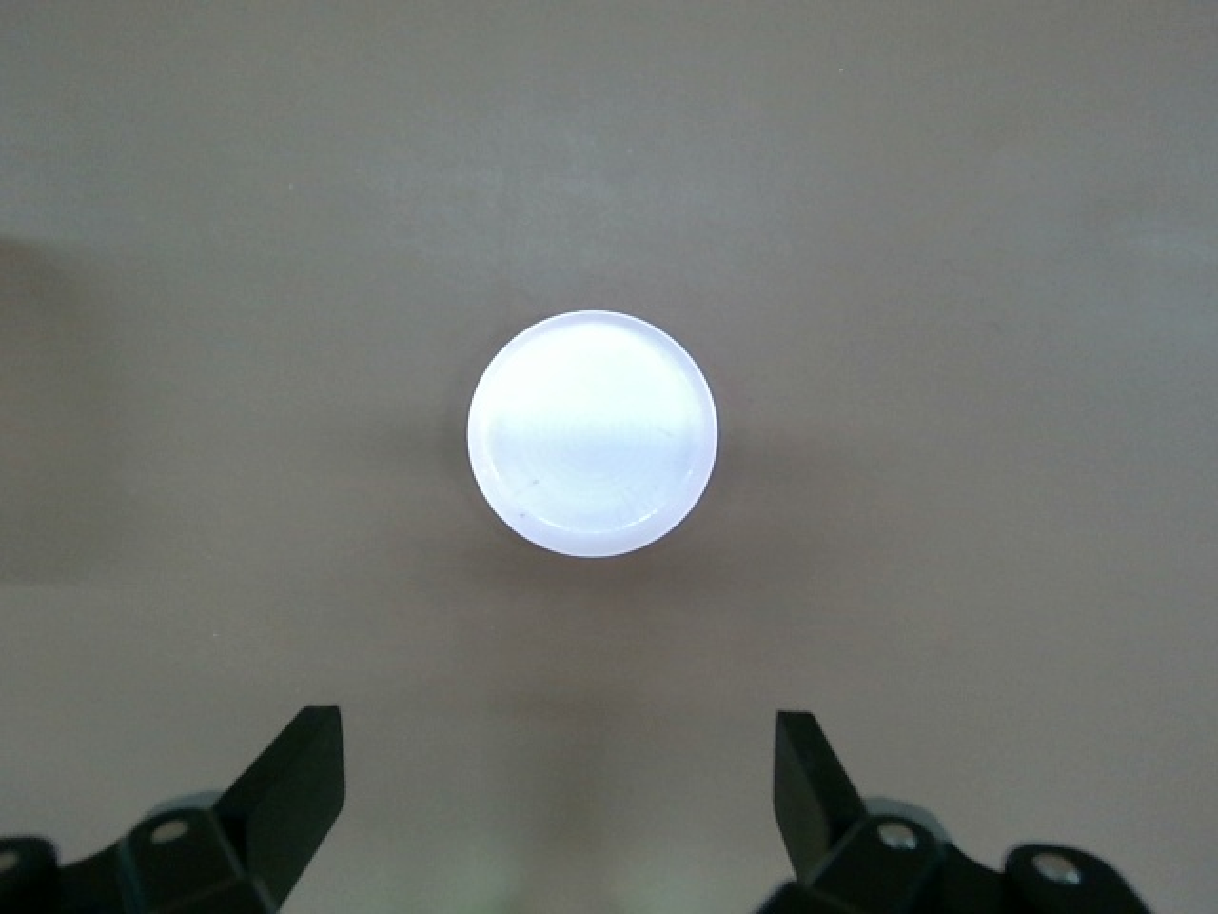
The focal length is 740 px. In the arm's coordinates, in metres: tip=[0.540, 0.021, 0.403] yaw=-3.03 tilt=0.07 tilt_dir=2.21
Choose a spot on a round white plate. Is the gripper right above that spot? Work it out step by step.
Round white plate: pixel (590, 433)
Going straight down, the gripper lands at: (575, 446)
Offset right in the picture ~ 0.012 m
Offset up in the picture ~ 0.010 m
Picture right, in the arm's axes = (cos(yaw), sin(yaw)) = (cos(-3.03), sin(-3.03)) = (-0.994, -0.111)
Picture up, in the arm's axes = (-sin(yaw), cos(yaw)) = (0.111, -0.994)
Move = offset right * picture right + offset up * picture up = 0.012 * (-0.994, -0.111) + 0.010 * (0.111, -0.994) = (-0.011, -0.011) m
Target = tip + move = (0.540, 0.021) + (-0.011, -0.011) = (0.529, 0.010) m
Distance to move = sqrt((-0.011)**2 + (-0.011)**2) = 0.016 m
Lined up (within 0.02 m)? 0.016 < 0.02, so yes
